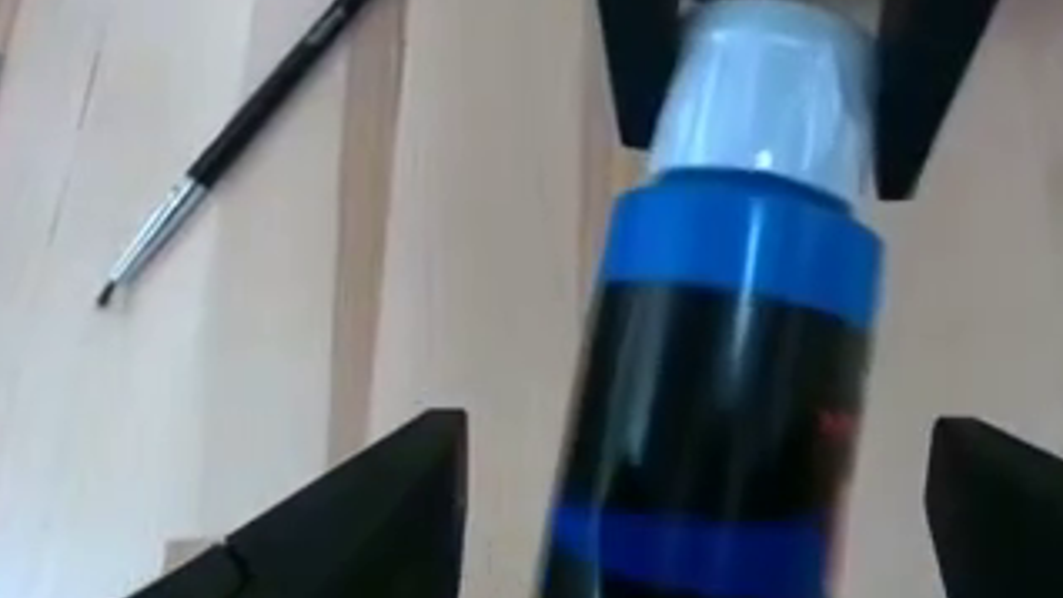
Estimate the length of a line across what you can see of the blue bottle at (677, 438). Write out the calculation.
True size ≈ 3.1 cm
Edge pixels: (572, 419), (852, 470)
Size in the image = √((852 - 572)² + (470 - 419)²) = 285 px
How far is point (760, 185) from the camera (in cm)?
12.1
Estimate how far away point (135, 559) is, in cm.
22.2
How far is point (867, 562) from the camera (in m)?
0.183
